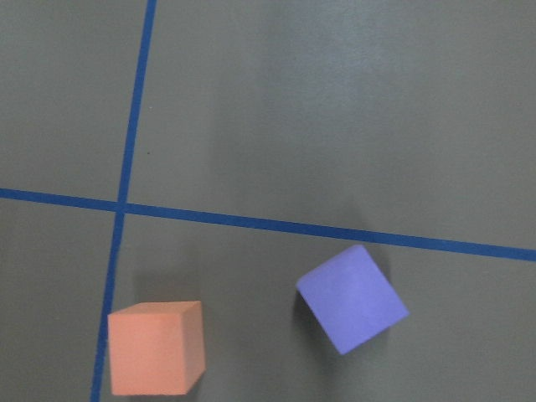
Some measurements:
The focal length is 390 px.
Does the purple block at (354, 303) fit in 20 mm of space side to side?
Options: No | Yes
No
Estimate the real-world distance between the purple block at (354, 303) and the orange block at (157, 343).
Options: 150 mm | 329 mm | 721 mm | 1582 mm
150 mm
distance from camera to the purple block at (354, 303)?
Options: 149 mm | 284 mm
284 mm
